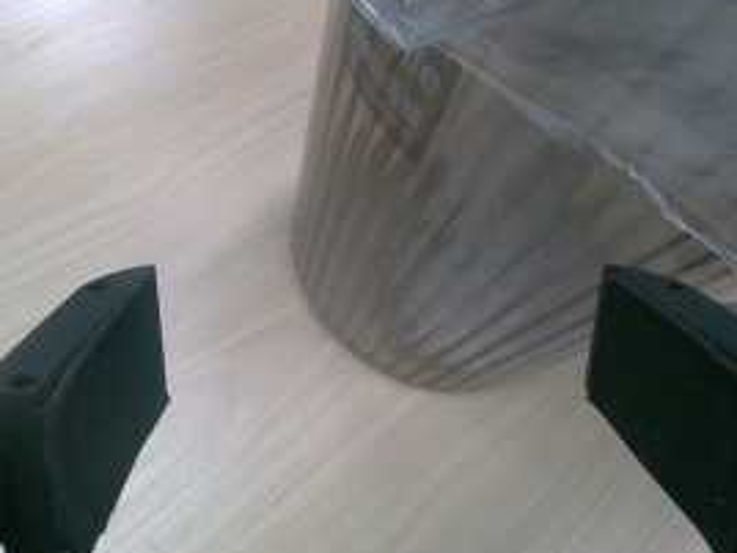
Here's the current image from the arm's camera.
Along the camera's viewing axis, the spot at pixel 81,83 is 341 millimetres out.
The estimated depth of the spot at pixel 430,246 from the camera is 198 millimetres.
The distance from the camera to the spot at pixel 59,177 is 312 millimetres.
